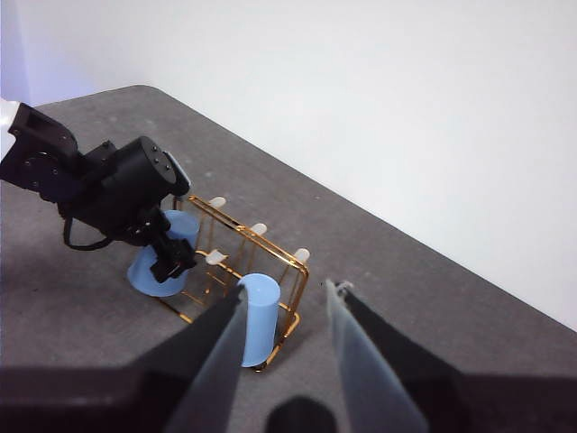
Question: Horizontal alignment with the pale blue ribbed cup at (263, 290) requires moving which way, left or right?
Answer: left

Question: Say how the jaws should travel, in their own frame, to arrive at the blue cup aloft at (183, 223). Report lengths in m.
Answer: left 0.150, down 0.136, forward 0.392

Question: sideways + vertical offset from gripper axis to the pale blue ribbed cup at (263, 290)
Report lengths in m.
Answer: left 0.040, down 0.203

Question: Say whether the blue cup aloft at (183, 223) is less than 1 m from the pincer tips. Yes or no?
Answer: Yes.

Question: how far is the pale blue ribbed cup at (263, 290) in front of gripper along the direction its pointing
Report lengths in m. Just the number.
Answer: 0.329

